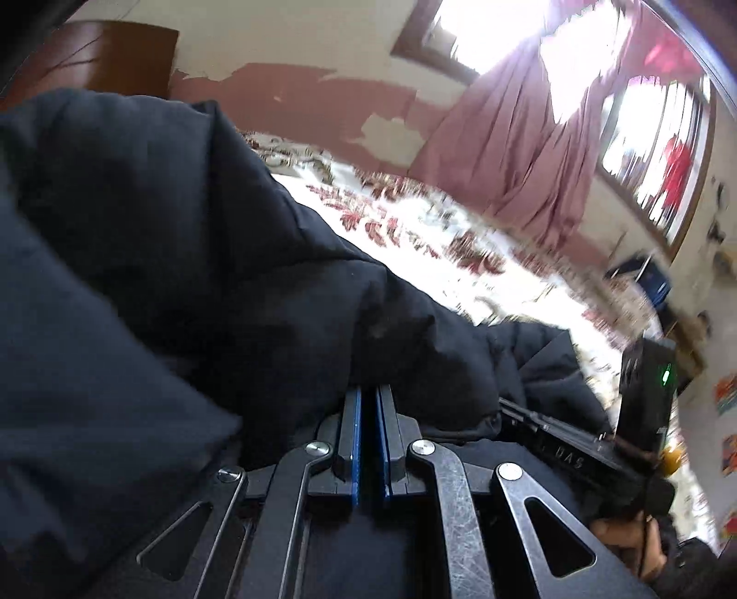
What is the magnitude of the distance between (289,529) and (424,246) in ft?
1.105

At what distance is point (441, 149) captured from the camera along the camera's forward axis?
793 millimetres

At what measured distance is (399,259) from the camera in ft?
0.943

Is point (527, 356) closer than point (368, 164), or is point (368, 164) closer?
point (527, 356)

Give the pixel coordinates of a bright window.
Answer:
(654, 138)

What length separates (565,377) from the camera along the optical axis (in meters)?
0.217

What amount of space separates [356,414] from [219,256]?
0.236 ft

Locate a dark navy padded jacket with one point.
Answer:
[184,277]

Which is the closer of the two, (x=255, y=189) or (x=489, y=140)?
(x=255, y=189)

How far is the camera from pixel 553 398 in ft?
0.660

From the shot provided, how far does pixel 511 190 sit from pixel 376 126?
51.2 centimetres

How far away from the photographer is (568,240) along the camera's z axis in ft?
2.938

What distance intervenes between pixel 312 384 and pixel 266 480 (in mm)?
37

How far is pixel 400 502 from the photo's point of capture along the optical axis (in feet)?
0.203

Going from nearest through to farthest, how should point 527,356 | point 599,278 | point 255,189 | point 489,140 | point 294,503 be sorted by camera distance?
1. point 294,503
2. point 255,189
3. point 527,356
4. point 489,140
5. point 599,278

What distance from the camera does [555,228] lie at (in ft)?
2.758

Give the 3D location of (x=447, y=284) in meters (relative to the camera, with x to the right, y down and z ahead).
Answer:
(0.098, -0.042, 0.318)

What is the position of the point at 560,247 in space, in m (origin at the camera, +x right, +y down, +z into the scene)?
(0.794, -0.294, 0.911)

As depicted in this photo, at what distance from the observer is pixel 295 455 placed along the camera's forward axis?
0.071 meters
